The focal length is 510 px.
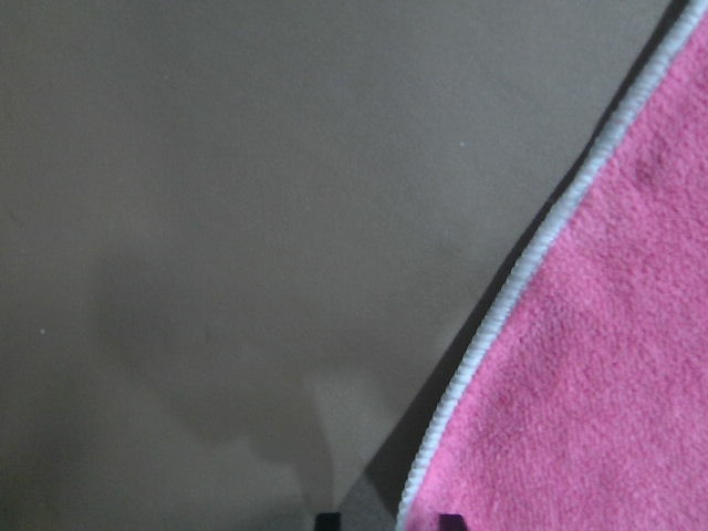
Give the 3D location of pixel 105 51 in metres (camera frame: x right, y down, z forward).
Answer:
(-0.075, -0.065, 0.154)

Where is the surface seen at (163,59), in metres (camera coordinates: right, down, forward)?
(-0.057, -0.063, 0.154)

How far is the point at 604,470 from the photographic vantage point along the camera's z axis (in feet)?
0.53

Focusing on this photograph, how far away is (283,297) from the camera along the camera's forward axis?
0.16 m

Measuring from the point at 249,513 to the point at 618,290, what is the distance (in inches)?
5.40

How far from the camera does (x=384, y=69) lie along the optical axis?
0.503ft

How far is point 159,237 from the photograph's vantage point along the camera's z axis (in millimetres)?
160

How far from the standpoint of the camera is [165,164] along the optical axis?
6.20 inches

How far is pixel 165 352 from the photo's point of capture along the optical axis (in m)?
0.16

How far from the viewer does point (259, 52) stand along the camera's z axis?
0.15 m

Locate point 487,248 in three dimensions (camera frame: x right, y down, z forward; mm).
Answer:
(41, -6, 159)

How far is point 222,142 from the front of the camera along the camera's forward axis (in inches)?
6.16

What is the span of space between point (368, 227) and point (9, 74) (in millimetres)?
119

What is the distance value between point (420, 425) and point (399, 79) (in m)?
0.11

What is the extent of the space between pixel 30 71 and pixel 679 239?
0.20 meters

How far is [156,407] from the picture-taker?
16.6cm

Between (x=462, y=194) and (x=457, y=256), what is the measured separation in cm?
1.9

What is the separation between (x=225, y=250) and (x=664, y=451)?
151 millimetres
